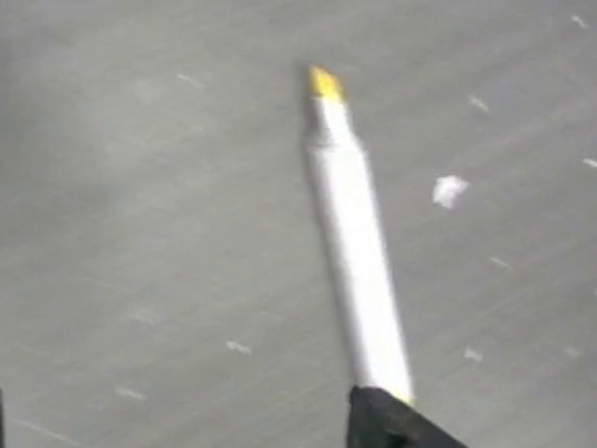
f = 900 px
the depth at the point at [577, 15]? ~29.4 cm
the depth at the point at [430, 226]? ~28.5 cm
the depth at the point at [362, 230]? ~26.6 cm
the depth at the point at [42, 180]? ~21.1 cm
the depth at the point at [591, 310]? ~34.1 cm
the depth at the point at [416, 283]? ~28.9 cm
